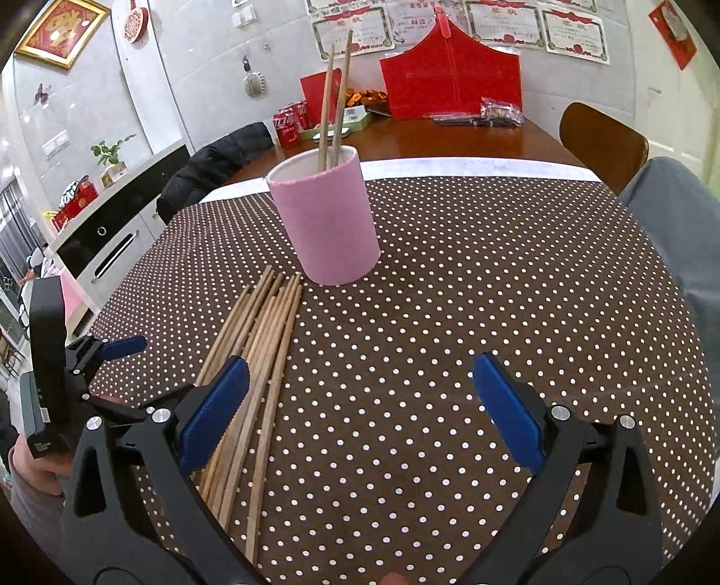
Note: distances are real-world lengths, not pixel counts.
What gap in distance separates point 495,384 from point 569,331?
134 mm

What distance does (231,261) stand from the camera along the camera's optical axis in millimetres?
336

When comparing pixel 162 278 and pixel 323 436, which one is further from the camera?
pixel 162 278

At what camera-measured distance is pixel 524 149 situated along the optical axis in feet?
1.411

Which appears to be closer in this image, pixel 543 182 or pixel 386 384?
pixel 386 384

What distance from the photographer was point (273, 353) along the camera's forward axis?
0.216m

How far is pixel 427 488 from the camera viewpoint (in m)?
0.122

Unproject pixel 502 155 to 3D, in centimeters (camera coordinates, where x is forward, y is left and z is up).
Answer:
(41.9, -25.4, 22.0)

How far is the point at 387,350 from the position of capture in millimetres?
200

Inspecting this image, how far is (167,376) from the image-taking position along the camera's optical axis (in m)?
0.217

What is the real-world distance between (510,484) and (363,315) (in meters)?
0.172

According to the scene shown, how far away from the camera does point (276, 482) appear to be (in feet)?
0.457

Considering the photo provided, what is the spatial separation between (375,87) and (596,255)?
940 millimetres

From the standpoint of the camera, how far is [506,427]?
7.5 centimetres

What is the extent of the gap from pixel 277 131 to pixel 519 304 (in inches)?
30.53

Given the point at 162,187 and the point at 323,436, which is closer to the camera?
the point at 323,436

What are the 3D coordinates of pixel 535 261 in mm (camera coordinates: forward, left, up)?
(225, -164, 16)
